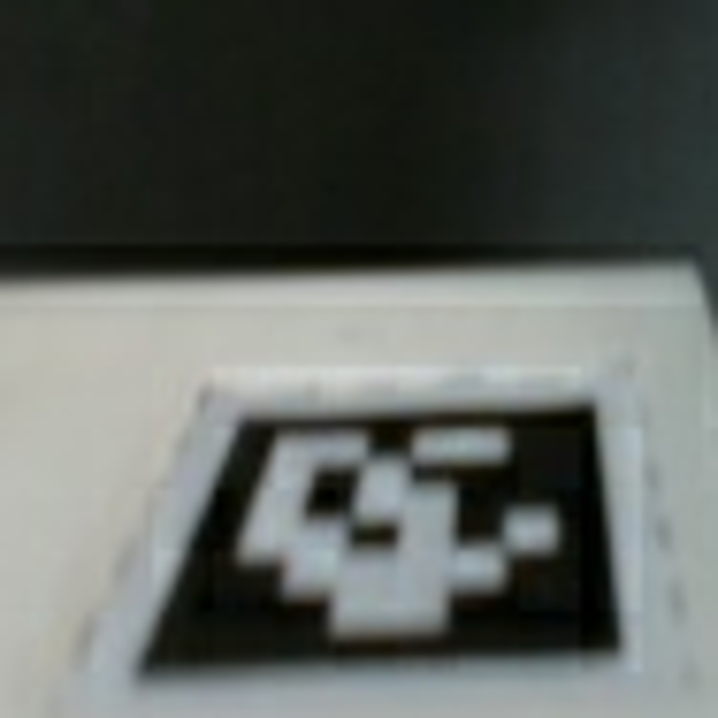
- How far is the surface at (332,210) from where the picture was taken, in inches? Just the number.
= 4.9
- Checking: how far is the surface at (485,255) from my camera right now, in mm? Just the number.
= 123
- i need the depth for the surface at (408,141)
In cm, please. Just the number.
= 12.1
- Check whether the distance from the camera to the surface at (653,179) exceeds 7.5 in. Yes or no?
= No
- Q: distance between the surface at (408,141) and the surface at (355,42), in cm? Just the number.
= 0.8
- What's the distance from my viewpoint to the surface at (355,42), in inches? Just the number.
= 4.7
